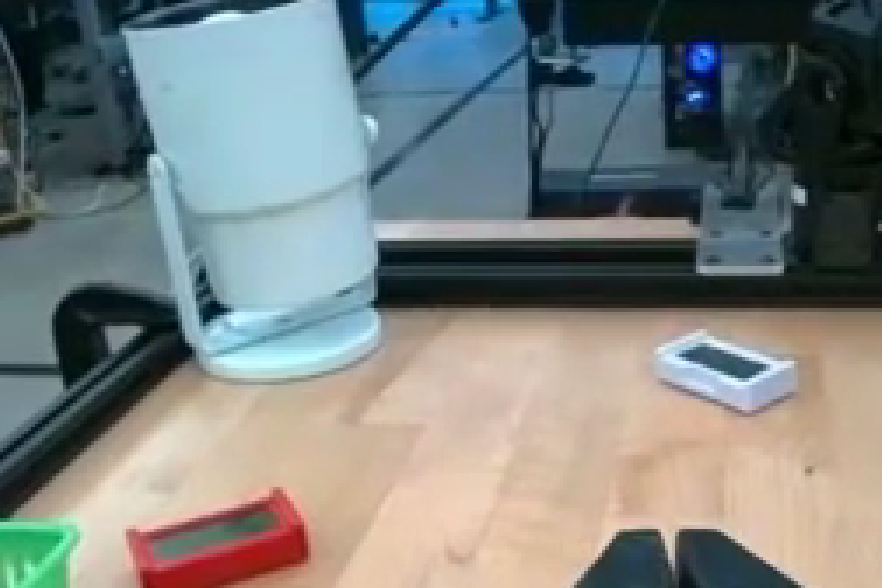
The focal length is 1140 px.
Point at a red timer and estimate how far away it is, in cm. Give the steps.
Location: (208, 551)
Edge pixels: (137, 570), (297, 522)
Span in pixels = √((297 − 137)² + (570 − 522)²) = 167 px
Physical span ≈ 6.0 cm
Depth = focal length × physical span ÷ span in pixels = 1140 × 6.0 ÷ 167 = 41.0 cm
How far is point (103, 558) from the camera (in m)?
0.443
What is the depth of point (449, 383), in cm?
57.9
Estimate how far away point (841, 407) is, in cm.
52.8
